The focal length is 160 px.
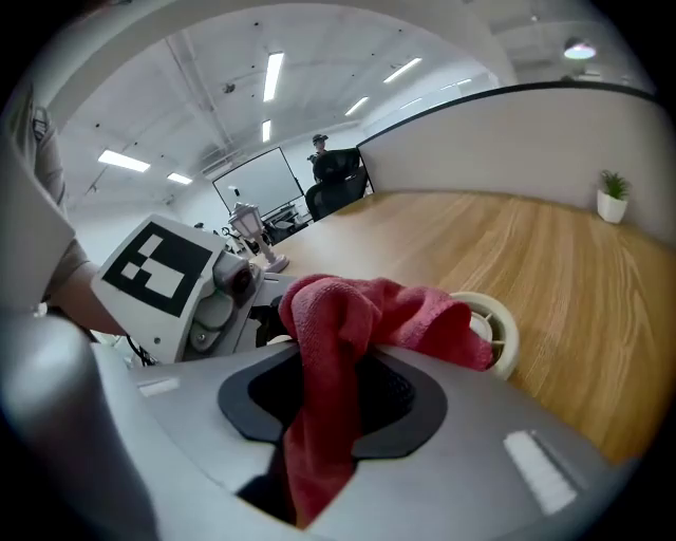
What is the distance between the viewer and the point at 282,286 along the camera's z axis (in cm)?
14.1

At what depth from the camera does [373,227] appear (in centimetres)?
39.1

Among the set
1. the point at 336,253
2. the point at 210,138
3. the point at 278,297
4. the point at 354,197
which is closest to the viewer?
the point at 278,297

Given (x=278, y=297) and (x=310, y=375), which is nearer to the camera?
(x=310, y=375)

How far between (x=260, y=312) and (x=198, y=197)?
5784 mm

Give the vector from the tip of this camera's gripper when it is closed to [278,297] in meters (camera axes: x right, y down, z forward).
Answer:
(-0.044, -0.024, 0.024)

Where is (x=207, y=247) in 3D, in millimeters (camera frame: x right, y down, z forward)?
(-89, -11, 91)

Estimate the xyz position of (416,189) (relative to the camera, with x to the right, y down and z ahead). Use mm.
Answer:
(298, -279, 528)

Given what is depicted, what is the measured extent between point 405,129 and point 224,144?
5.62 metres

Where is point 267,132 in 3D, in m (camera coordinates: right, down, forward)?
(-1.860, -3.534, 3.341)

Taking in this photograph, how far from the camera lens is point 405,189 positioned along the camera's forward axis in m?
0.58

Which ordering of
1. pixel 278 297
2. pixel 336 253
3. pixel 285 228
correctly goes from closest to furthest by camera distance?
1. pixel 278 297
2. pixel 336 253
3. pixel 285 228

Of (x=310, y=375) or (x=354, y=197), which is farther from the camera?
(x=354, y=197)

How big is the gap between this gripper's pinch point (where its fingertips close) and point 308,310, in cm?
4.2

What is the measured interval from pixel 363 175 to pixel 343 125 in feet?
19.22

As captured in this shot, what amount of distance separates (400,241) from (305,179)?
5639mm

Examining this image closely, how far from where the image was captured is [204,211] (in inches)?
150.86

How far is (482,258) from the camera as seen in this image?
0.17 m

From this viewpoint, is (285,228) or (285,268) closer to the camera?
(285,268)

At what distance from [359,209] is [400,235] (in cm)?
32.5

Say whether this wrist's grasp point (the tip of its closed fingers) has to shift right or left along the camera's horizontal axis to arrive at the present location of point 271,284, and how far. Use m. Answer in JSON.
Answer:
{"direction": "left", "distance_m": 0.051}

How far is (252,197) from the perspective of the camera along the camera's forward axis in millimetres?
2230

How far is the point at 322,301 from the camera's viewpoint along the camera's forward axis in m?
0.08

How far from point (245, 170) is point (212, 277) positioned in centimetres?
280.3

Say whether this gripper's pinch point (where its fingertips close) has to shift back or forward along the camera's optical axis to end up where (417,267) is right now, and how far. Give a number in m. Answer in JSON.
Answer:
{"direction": "forward", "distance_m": 0.104}

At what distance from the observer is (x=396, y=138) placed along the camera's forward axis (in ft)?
1.53

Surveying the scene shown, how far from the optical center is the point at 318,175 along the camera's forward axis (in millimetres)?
756
